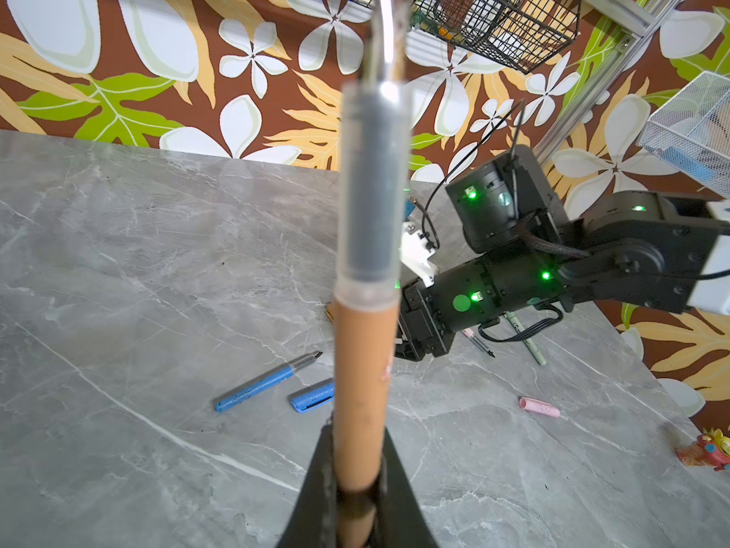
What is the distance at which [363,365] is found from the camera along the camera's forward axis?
0.191 ft

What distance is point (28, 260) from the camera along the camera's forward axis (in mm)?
307

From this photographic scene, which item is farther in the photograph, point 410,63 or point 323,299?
point 410,63

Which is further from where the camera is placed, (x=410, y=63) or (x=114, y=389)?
(x=410, y=63)

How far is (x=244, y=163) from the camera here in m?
0.529

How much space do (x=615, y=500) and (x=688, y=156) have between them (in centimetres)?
48.9

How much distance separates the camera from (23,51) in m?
0.346

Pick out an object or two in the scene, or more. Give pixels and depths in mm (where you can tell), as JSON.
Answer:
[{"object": "pink pen", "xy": [478, 340]}, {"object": "brown pen", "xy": [364, 379], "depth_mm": 59}, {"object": "pink cap", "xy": [539, 407], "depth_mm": 434}]

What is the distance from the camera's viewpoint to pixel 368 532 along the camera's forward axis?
0.075 metres

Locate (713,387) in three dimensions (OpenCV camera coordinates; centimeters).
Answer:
(62.2, 18.8, 57.7)

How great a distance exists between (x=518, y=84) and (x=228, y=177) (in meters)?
0.593

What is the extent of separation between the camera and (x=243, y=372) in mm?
323

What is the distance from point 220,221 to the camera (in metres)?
0.433

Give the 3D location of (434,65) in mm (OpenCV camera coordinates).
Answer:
(120, -343, 543)

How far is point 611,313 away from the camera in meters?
0.705

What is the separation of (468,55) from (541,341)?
485mm

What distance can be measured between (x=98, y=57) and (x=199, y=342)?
368 mm

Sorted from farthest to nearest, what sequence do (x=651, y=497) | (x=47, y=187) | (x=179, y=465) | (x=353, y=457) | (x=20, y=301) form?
(x=651, y=497), (x=47, y=187), (x=20, y=301), (x=179, y=465), (x=353, y=457)
